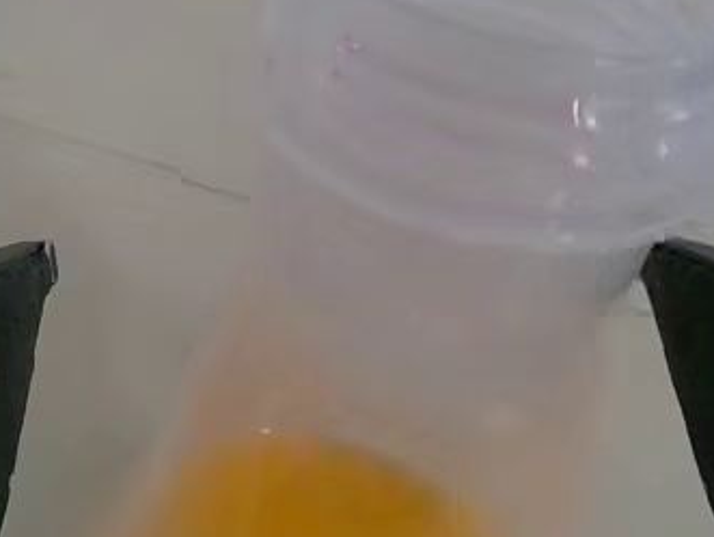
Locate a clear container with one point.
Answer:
[492,85]

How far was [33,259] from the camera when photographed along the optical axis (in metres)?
0.094

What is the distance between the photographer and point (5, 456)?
8.3 cm

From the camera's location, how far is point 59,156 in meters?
0.289

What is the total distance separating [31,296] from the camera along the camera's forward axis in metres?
0.092

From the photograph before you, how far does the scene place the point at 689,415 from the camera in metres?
0.096
